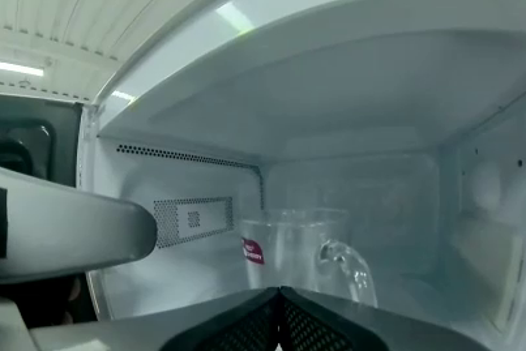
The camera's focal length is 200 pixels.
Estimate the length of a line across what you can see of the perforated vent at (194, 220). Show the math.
True size ≈ 5.2 cm
Edge pixels: (192, 198), (196, 239)
Apparent size = √((196 - 192)² + (239 - 198)²) = 41 px
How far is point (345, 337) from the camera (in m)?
0.061
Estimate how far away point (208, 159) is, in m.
0.233
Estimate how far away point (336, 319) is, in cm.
7.3
